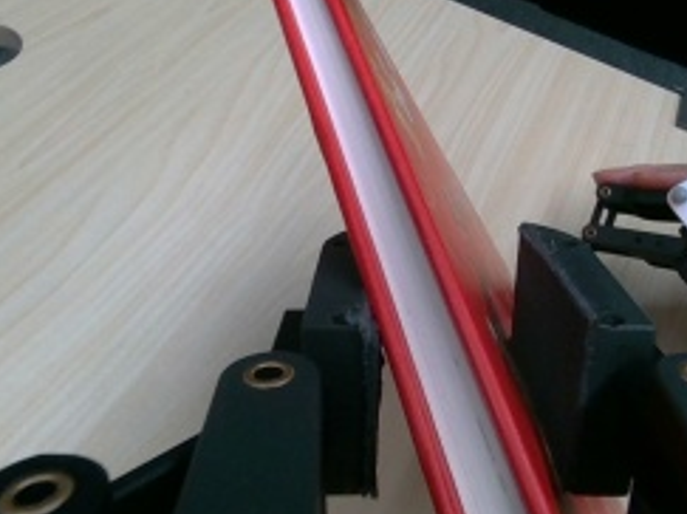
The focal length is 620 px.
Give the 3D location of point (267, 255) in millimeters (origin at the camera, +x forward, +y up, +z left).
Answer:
(329, 1, 39)

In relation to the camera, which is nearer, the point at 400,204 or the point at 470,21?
the point at 400,204

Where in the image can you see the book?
(391,179)

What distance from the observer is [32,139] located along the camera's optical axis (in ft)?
1.183

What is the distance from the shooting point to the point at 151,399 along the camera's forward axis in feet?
0.918

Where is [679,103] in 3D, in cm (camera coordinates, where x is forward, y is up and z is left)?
(43.6, 11.6, -25.3)

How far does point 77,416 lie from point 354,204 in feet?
0.768

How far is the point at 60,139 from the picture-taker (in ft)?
1.190

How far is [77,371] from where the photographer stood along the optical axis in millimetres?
285

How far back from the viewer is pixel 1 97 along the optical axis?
1.239 ft

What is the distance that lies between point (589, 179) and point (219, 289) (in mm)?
239

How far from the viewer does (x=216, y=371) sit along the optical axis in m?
0.290

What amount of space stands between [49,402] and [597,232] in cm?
26.4

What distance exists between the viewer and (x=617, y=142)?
40.4cm

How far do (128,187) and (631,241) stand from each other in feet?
0.872

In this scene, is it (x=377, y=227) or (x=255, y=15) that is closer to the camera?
(x=377, y=227)

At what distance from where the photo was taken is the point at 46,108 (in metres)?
0.376
